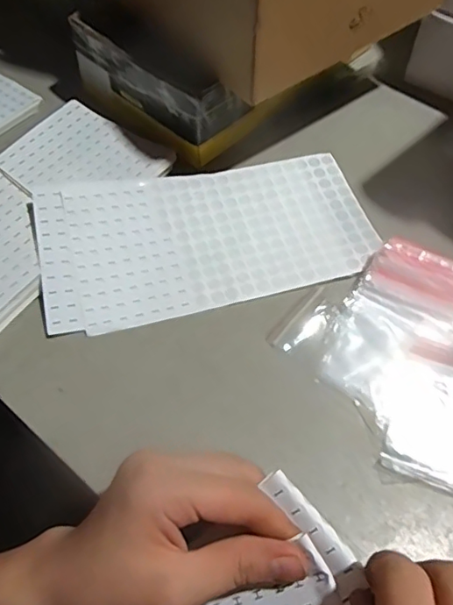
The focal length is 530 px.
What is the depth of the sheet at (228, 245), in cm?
41.2
